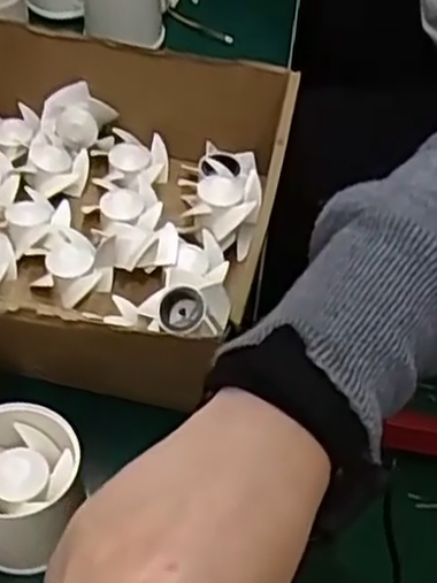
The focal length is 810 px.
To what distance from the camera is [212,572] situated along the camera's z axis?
0.233 metres

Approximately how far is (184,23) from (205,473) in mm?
446

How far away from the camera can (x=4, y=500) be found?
1.012ft

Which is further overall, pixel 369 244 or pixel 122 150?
pixel 122 150

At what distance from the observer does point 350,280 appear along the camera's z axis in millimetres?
302

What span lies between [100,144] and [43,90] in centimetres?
4.8

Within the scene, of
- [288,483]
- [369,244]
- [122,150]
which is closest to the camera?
[288,483]

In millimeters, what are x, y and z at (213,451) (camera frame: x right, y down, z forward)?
(-2, 52, 258)

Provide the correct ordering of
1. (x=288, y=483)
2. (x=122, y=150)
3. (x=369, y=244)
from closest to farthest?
(x=288, y=483), (x=369, y=244), (x=122, y=150)

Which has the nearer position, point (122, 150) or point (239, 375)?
point (239, 375)

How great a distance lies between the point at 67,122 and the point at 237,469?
29.3cm

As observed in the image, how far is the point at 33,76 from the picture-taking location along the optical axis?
491 millimetres

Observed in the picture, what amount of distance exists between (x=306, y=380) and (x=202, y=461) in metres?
0.043

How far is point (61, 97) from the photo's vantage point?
48.0cm

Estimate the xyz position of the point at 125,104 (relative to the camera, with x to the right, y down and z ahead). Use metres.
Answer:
(-0.055, -0.108, 0.494)

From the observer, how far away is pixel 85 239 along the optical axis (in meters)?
0.442

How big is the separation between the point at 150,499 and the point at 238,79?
0.951 ft

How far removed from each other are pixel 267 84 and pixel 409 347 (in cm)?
22.6

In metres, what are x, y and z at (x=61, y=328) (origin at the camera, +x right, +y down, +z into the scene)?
(-0.066, 0.016, 0.339)

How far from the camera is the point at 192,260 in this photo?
1.410 ft

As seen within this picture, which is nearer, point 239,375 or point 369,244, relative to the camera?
point 239,375

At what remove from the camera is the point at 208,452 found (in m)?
0.259

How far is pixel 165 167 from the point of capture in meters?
0.487
